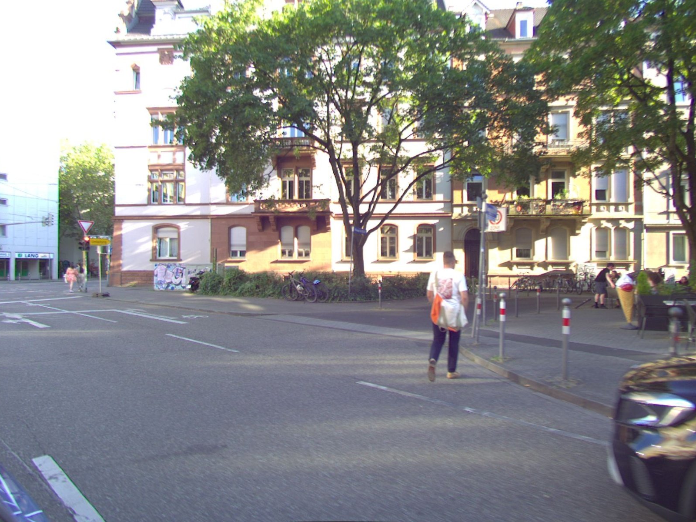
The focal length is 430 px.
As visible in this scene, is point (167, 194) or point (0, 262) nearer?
point (167, 194)

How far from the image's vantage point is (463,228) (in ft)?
93.1

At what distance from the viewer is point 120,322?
12.1m

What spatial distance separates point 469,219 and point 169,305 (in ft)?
62.1

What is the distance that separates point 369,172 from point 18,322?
1672cm

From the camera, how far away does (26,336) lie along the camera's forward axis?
9338mm

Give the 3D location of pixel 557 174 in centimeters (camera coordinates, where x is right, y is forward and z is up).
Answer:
(1476, 3078, 595)

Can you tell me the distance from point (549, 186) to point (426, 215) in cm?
801

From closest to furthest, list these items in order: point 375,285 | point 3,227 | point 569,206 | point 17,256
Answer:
1. point 375,285
2. point 569,206
3. point 3,227
4. point 17,256

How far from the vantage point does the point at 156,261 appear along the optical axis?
30.4 m

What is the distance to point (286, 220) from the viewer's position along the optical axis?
2933cm

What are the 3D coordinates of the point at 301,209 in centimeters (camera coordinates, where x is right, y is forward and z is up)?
(-304, 2838, 328)

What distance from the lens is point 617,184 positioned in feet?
91.9

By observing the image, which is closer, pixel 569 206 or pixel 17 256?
pixel 569 206

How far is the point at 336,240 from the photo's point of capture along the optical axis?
2921cm

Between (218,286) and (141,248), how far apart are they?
38.3ft

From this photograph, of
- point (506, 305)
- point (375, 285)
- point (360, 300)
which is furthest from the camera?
point (375, 285)

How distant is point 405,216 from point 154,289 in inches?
640

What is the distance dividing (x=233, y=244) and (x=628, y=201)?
2594 cm

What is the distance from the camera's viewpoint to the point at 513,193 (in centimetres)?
2830

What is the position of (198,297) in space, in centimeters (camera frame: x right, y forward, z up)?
(-753, 2173, -180)

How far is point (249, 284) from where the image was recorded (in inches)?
817

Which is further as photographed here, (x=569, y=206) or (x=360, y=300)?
(x=569, y=206)
